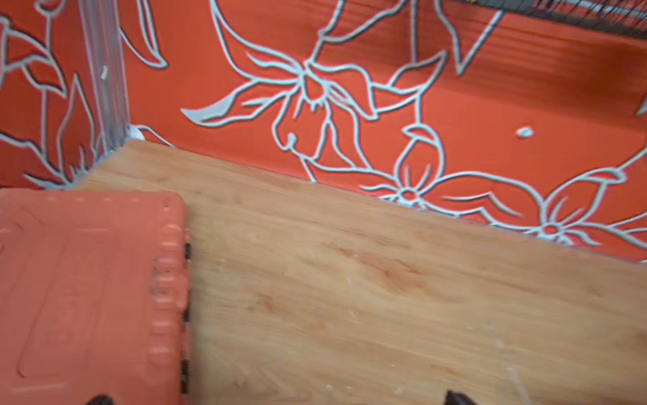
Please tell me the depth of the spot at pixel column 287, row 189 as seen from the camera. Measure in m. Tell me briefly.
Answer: The depth is 0.526 m.
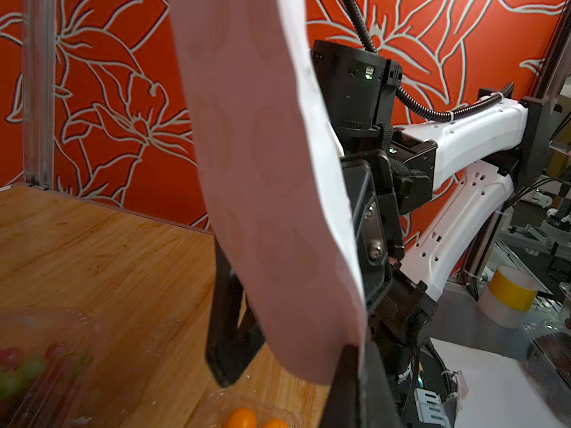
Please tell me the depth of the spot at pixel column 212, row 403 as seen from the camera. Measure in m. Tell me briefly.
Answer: The depth is 0.410 m.
